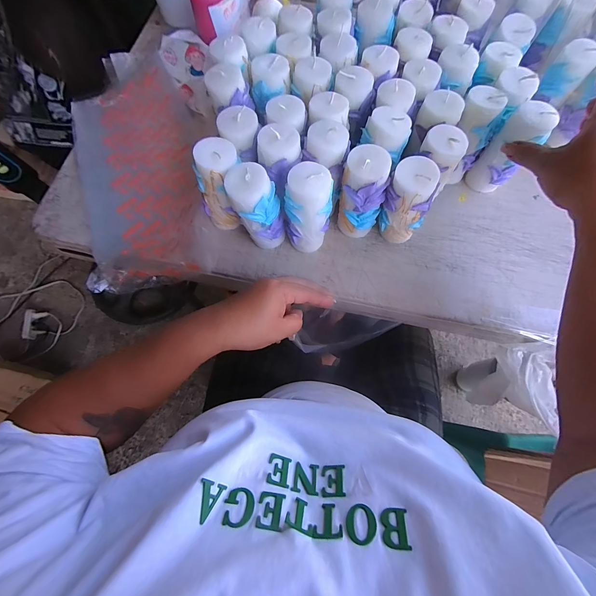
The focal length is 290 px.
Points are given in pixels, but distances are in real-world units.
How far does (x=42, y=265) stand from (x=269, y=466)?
4.938 ft

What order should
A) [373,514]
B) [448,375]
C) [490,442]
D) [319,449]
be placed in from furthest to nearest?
[448,375], [490,442], [319,449], [373,514]

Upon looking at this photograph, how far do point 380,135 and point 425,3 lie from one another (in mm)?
237

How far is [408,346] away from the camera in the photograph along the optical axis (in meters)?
0.515

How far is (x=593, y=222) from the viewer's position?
23.1cm

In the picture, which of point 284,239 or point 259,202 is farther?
point 284,239

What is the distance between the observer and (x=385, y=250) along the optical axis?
40.1 centimetres

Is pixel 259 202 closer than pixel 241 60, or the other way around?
pixel 259 202

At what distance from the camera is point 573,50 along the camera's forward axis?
0.382 meters

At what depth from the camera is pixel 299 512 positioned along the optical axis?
7.28 inches

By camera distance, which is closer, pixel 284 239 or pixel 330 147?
pixel 330 147

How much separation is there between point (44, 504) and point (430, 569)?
0.248m

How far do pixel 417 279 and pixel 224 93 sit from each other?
334 millimetres

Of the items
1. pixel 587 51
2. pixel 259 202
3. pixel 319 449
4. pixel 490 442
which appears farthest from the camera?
pixel 490 442

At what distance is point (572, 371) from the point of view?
0.256 m

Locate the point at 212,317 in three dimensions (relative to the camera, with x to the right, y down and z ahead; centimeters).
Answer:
(-7.9, 1.9, 27.9)

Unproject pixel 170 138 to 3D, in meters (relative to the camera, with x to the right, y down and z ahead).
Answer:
(-0.188, -0.237, 0.456)

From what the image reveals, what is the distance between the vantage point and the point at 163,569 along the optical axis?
0.156 meters

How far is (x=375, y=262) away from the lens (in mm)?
397

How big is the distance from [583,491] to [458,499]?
10.2 centimetres

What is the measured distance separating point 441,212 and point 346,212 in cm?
15.3

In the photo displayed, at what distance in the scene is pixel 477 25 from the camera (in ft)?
1.353

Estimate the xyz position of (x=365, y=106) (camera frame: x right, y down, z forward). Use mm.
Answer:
(86, -239, 375)
